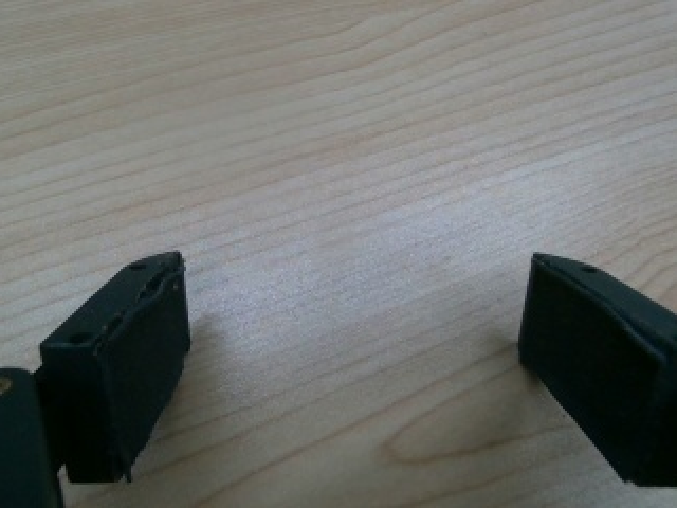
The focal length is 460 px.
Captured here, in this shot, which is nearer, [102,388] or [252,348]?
[102,388]

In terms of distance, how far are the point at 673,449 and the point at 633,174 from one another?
9.2 centimetres

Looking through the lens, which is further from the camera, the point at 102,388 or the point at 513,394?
the point at 513,394

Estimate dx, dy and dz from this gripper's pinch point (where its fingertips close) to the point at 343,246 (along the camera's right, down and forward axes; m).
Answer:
(-0.001, -0.009, 0.005)

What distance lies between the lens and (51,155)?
127 mm

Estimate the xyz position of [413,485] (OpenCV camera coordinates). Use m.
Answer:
(0.015, 0.047, 0.094)

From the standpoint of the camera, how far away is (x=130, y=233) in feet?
0.383

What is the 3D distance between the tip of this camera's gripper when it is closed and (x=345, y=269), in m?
0.004

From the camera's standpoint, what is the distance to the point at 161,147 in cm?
13.1

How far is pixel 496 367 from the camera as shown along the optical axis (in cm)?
10.6

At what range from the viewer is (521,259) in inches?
4.72

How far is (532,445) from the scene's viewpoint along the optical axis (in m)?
0.099

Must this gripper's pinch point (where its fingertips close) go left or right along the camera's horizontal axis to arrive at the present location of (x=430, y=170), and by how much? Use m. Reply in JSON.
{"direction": "right", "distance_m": 0.024}

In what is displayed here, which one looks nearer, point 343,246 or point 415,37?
point 343,246

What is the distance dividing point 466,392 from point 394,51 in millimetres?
112

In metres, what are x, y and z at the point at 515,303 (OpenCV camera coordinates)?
(0.043, 0.012, 0.114)

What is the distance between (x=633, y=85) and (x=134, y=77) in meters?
0.161

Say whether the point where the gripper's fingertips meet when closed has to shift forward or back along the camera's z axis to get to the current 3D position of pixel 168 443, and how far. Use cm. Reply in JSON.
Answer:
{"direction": "back", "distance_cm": 2.0}

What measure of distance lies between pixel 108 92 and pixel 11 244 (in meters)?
0.057

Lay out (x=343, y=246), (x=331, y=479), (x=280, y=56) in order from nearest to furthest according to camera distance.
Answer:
1. (x=331, y=479)
2. (x=343, y=246)
3. (x=280, y=56)

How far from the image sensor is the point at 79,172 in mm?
125

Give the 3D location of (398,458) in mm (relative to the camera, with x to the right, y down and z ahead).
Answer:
(12, 42, 96)

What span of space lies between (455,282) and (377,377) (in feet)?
0.103

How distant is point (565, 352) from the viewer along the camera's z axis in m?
0.081

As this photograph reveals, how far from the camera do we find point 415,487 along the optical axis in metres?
0.094

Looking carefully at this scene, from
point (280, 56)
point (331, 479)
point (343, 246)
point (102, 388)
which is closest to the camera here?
point (102, 388)

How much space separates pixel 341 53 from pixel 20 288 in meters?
0.119
